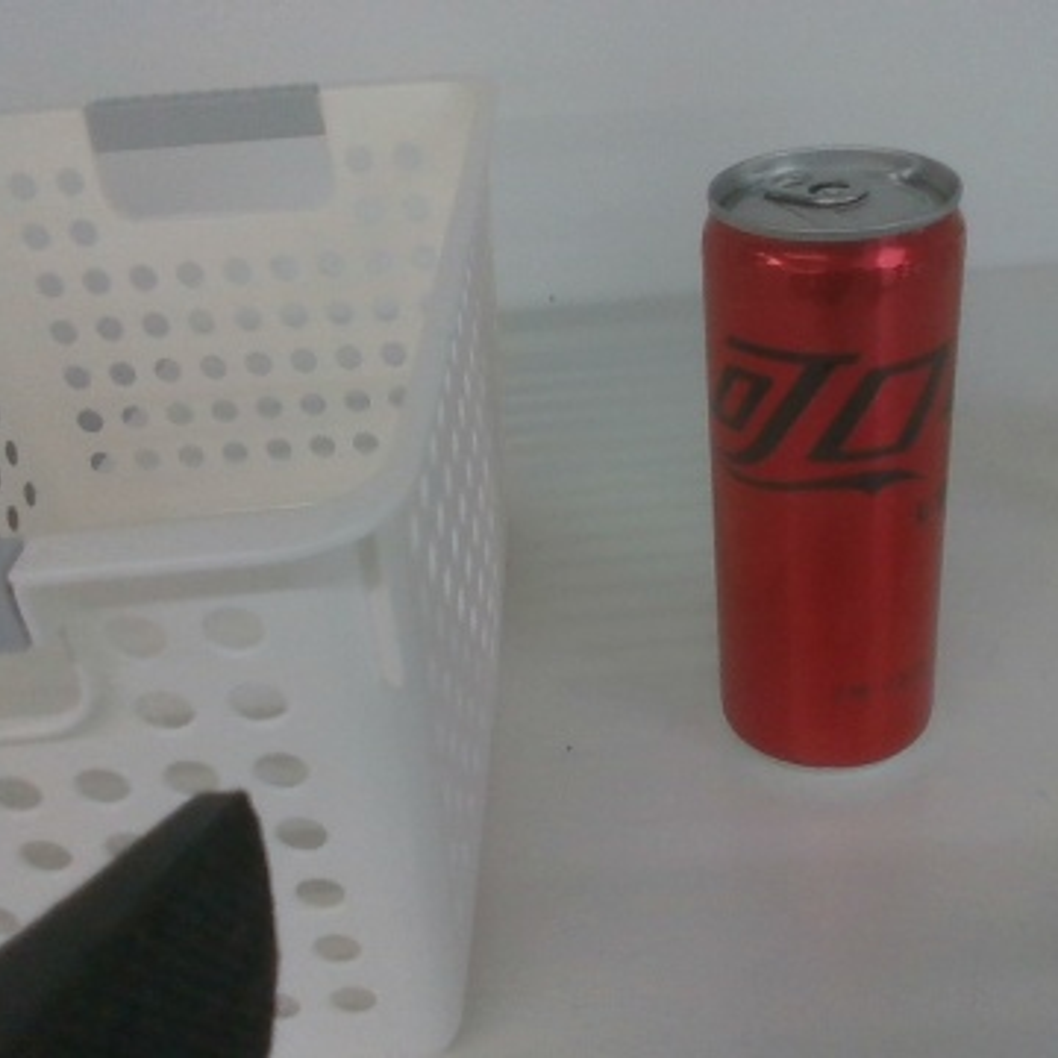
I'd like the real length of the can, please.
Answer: Estimated 14.7 centimetres.
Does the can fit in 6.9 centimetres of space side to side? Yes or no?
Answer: Yes
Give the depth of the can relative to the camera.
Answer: Its depth is about 25.7 centimetres.
